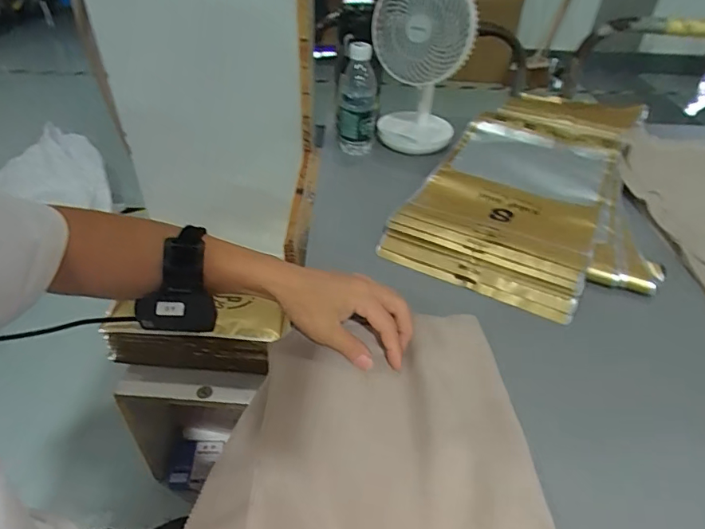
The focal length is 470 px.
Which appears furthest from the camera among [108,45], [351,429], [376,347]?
[108,45]

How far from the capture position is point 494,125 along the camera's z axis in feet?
2.669

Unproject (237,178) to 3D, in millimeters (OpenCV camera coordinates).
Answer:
(-246, -183, 1003)

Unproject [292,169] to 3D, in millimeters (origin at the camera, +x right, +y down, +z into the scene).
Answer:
(-112, -178, 877)

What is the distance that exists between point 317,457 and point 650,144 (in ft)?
2.413

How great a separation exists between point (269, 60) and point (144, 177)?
0.506 m

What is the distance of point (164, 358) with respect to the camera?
0.887m

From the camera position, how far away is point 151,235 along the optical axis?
0.437 meters

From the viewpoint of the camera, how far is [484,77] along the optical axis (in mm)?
2588

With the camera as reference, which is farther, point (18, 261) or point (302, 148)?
point (302, 148)

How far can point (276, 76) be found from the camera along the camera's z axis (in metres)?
0.811

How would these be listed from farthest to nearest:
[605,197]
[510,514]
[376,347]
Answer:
[605,197]
[376,347]
[510,514]

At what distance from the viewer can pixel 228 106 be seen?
0.936m

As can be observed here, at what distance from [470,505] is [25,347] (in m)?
1.124

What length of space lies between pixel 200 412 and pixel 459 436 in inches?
32.82

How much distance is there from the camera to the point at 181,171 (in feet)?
3.545

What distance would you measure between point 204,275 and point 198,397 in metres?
0.491

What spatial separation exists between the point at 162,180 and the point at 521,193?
2.703 feet

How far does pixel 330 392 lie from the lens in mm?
447

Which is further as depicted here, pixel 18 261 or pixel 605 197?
pixel 605 197

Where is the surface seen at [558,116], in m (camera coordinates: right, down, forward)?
(0.389, -0.279, 0.886)

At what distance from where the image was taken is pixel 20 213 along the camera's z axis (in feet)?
1.206

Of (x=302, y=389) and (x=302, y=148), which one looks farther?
(x=302, y=148)
